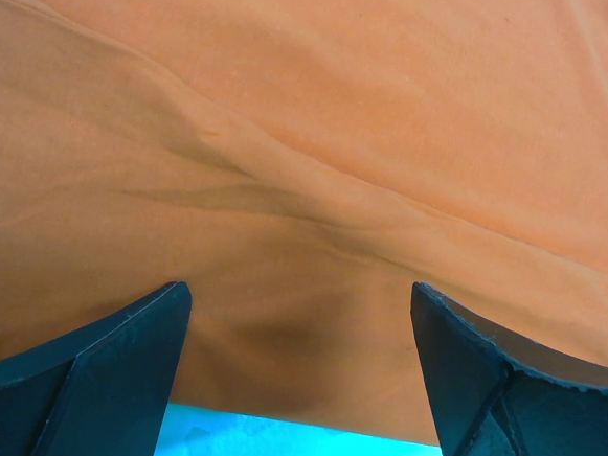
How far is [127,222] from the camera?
0.150 m

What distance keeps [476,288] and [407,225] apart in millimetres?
52

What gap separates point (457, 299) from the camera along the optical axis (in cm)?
20.1

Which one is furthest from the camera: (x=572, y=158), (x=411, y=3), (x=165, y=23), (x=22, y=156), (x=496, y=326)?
(x=572, y=158)

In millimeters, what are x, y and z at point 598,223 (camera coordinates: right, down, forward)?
(184, -3, 245)

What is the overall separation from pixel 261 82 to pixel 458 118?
107 millimetres

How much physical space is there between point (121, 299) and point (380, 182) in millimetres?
119

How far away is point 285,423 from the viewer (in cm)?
16.5

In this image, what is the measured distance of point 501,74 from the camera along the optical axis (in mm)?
224

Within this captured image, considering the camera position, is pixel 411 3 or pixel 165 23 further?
pixel 411 3

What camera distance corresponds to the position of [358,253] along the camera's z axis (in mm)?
182

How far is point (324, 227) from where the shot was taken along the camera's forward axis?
0.177 metres

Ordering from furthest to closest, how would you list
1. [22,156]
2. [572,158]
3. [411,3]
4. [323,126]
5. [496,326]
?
[572,158] → [411,3] → [323,126] → [22,156] → [496,326]

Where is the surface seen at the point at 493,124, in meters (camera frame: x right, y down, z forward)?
(0.104, -0.057, 0.219)

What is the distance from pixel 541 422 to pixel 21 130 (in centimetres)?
16.7

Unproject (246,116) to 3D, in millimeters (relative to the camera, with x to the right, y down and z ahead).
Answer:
(-24, -46, 169)

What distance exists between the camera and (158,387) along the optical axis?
121mm

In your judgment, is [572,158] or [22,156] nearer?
[22,156]

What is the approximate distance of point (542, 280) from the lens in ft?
0.733

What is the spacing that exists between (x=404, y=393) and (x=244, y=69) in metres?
0.160

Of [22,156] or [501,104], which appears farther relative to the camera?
[501,104]

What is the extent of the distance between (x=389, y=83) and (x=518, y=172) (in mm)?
92

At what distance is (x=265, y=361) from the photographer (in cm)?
16.4
